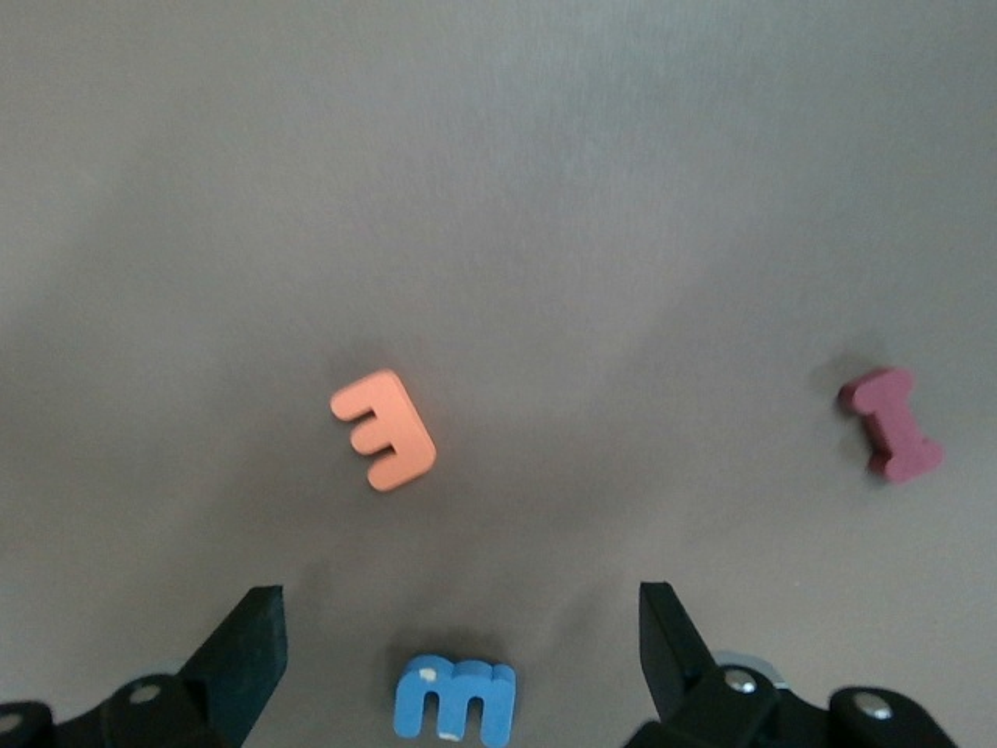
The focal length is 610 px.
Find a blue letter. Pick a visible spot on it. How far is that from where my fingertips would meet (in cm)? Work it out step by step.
Where the fingertips would meet: pixel (462, 596), depth ≈ 16.4 cm
Blue letter: pixel (455, 702), depth ≈ 18.4 cm
Ahead = object depth - fingertip depth = 18.4 - 16.4 = 2.0 cm
Right of the fingertips ≈ -0.3 cm
Down from the fingertips ≈ 4.0 cm
Total distance = √(ahead² + right² + down²) = √(2.0² + (-0.3)² + 4.0²) = 4.5 cm
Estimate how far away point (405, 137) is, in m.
0.171
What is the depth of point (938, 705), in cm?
19.0
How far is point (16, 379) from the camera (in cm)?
18.3
